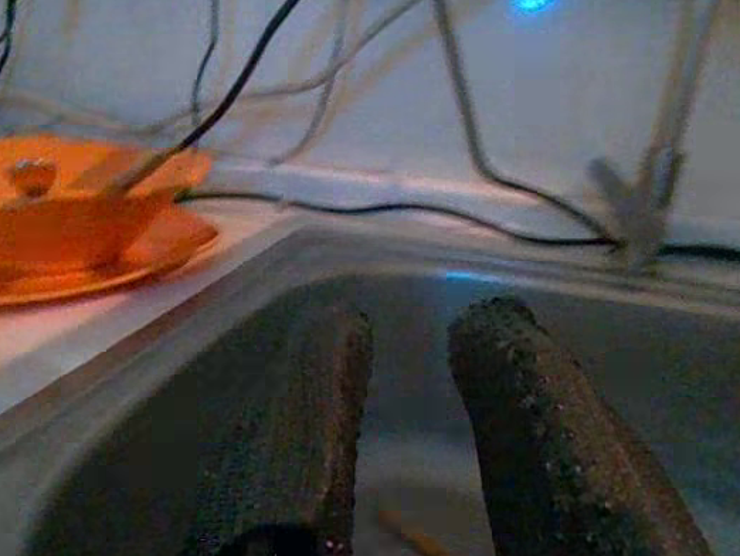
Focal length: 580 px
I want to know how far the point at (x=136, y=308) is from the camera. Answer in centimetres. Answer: about 31.8 centimetres
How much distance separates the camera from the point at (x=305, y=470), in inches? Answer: about 2.4 inches
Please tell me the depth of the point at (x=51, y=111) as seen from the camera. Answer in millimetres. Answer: about 559 millimetres
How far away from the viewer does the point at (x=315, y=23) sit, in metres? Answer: about 0.450 metres
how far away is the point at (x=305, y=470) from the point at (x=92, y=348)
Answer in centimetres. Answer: about 24.7 centimetres
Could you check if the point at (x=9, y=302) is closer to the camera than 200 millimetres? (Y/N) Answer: N
